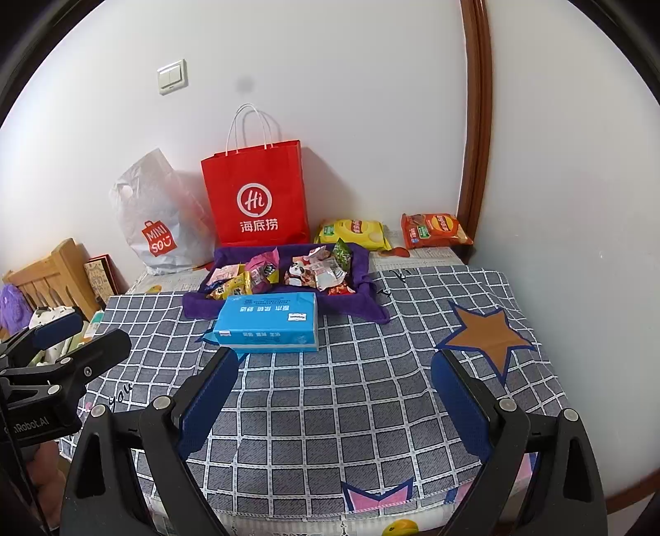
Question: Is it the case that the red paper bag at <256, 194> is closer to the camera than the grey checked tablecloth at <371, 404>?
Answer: No.

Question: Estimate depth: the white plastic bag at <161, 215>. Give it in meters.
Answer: Estimated at 0.483 m.

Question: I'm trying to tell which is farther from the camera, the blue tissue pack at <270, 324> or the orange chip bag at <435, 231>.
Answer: The orange chip bag, I'd say.

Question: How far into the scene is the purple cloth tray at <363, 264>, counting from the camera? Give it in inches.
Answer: Roughly 20.7 in from the viewpoint.

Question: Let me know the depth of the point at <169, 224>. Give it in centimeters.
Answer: Around 50.5 cm.

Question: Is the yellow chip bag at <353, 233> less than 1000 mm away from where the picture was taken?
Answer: Yes.

